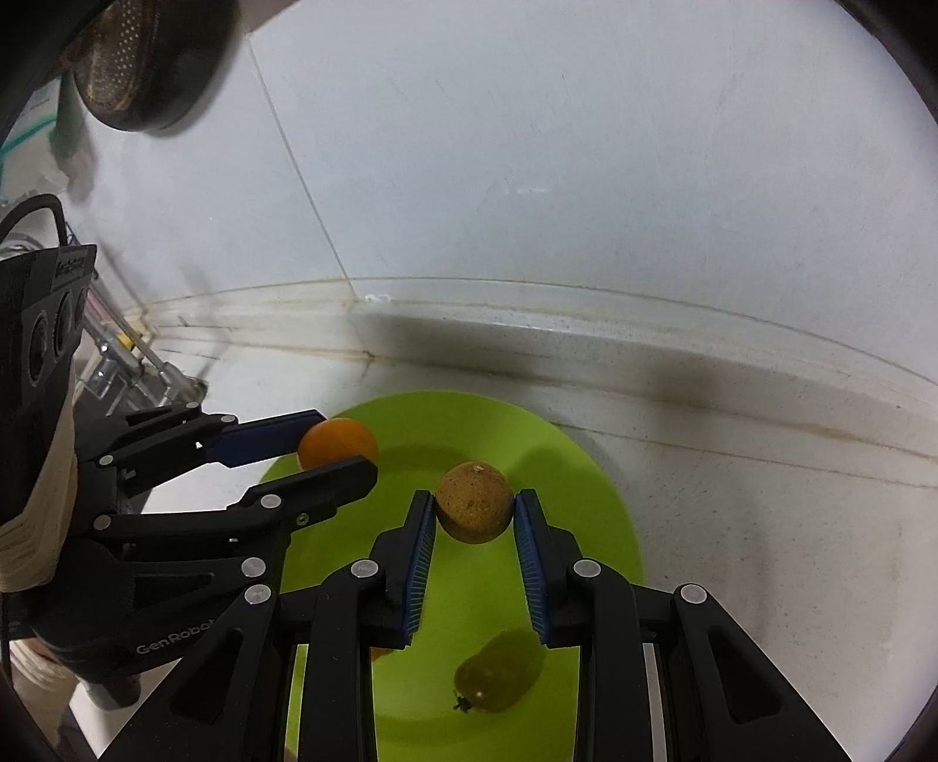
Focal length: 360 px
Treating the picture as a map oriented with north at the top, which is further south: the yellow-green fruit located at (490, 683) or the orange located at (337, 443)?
the yellow-green fruit
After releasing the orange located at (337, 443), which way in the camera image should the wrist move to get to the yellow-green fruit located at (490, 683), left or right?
right
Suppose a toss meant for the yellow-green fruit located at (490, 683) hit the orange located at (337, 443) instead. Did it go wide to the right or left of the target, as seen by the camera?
left
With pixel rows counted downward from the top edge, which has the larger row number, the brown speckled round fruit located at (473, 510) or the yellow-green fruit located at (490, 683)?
the yellow-green fruit
